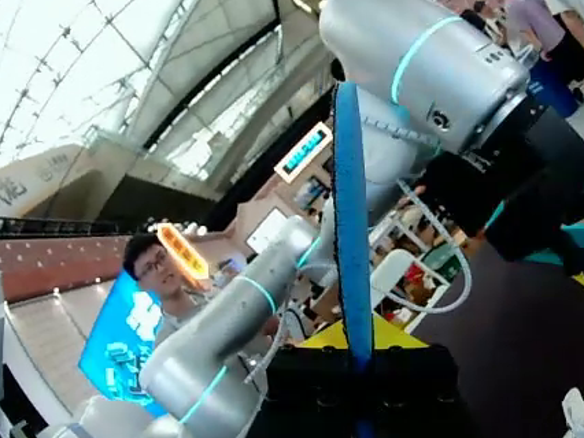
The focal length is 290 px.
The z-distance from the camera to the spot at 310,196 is 7.51m.
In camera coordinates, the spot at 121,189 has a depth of 4.85m.
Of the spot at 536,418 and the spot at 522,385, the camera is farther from the spot at 522,385.
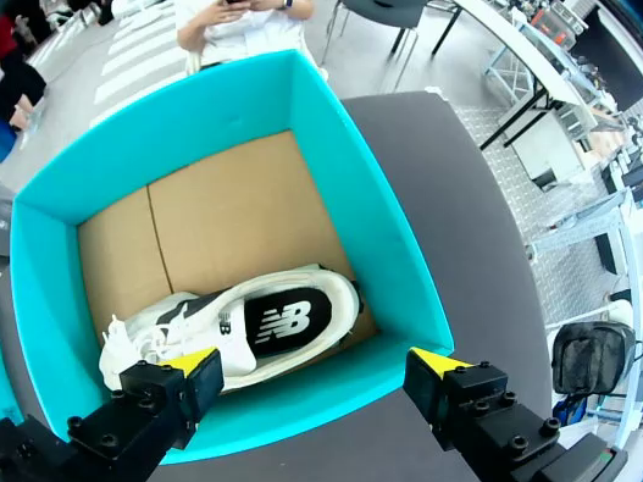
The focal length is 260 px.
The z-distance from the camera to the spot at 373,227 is 0.21m.
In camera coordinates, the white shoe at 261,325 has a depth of 0.23m.
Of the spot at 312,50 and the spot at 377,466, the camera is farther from the spot at 312,50.
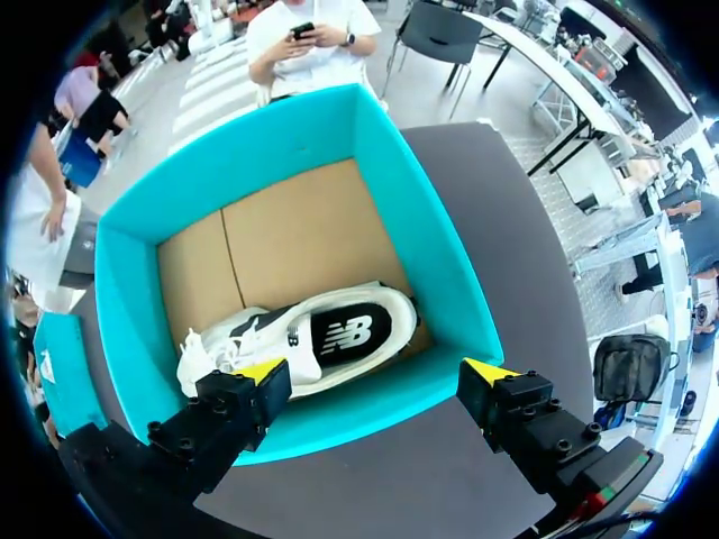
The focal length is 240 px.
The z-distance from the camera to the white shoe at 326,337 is 0.23m.
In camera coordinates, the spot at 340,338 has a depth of 0.24m.
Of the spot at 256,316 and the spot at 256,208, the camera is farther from the spot at 256,208.
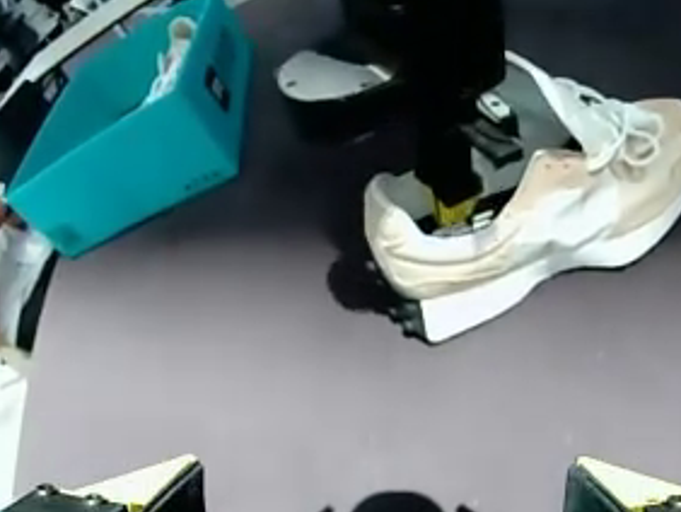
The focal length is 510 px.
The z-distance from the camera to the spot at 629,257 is 0.33m.
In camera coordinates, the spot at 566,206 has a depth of 0.30m.
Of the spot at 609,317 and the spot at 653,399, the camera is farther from the spot at 609,317.
